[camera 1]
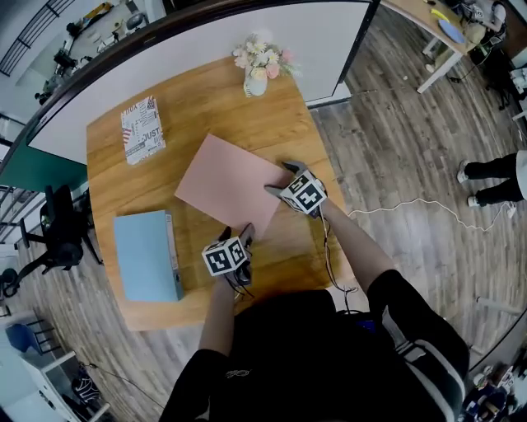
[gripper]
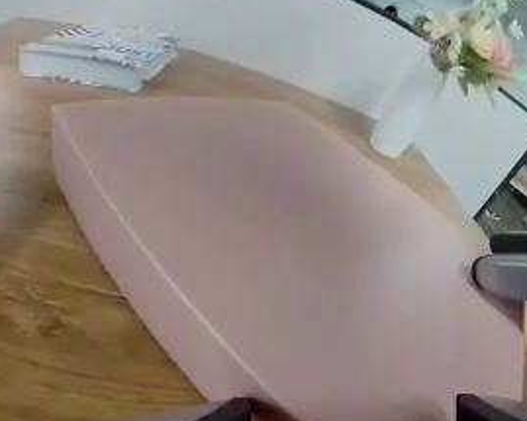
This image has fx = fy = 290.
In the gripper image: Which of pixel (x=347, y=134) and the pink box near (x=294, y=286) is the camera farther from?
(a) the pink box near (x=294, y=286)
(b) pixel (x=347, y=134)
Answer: (b)
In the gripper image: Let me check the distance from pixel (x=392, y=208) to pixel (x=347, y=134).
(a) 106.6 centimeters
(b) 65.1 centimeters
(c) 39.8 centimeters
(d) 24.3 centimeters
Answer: (c)
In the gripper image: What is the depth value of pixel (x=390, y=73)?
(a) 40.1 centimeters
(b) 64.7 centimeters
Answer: (b)
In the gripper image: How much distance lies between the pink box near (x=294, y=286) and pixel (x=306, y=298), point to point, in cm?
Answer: 0.6 centimeters.
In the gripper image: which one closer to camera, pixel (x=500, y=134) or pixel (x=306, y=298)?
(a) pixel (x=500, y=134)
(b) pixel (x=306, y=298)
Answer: (b)
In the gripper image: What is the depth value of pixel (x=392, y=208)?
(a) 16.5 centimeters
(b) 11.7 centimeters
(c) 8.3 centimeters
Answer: (a)
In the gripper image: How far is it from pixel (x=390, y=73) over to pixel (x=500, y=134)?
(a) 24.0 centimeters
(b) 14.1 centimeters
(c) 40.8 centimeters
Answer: (c)
